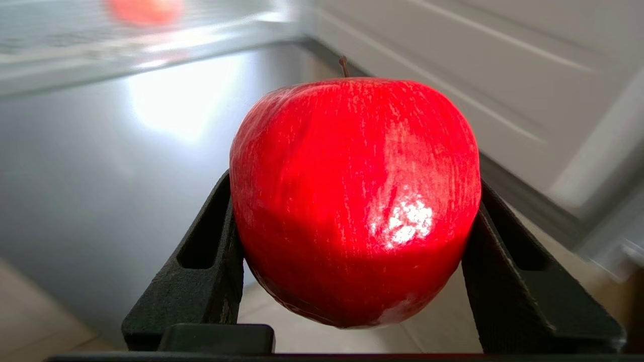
Relative to the camera, the spot at column 413, row 70 sits at a depth of 36.8 cm.
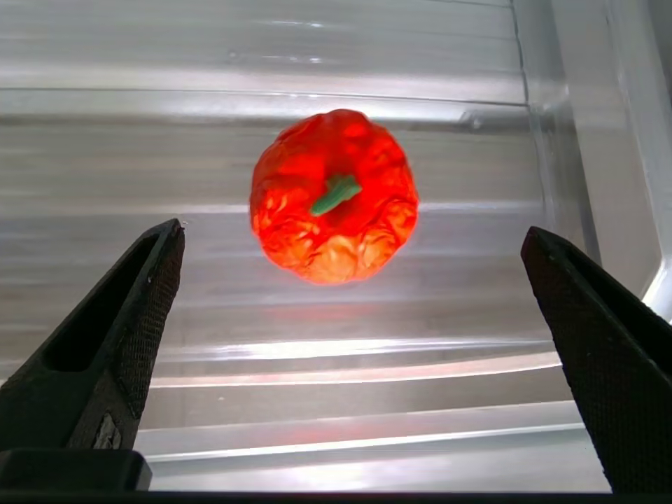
Relative to the camera, the spot at column 609, row 400 sits at a depth of 8.9 cm.
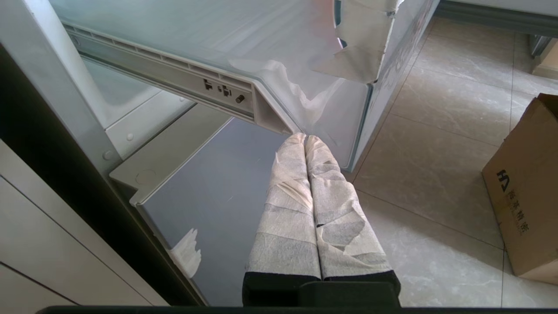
Relative to the camera, the tiled floor at column 436, row 174 sits at a depth of 130.1 cm.
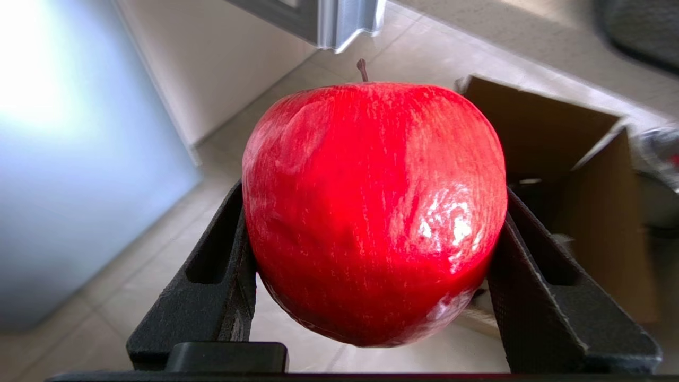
Relative to the camera, the spot at column 120, row 360 sits at a depth of 88.9 cm.
